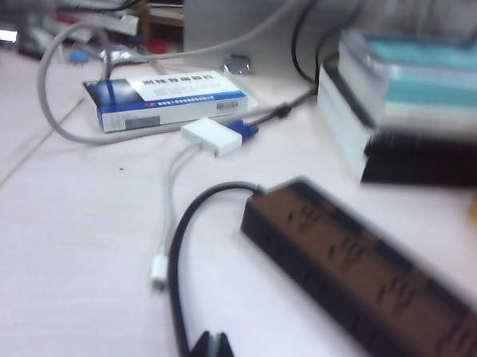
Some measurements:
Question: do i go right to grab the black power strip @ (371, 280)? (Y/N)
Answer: Y.

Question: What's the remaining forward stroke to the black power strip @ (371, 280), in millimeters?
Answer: 125mm along the approach axis.

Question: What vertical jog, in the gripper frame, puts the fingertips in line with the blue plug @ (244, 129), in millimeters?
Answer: Go 63mm down.

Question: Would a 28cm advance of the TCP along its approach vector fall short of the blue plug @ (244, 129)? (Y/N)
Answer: Y.

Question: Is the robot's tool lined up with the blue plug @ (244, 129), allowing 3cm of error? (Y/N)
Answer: N.

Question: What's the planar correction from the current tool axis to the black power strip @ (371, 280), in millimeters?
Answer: Shift 91mm right and 93mm down.

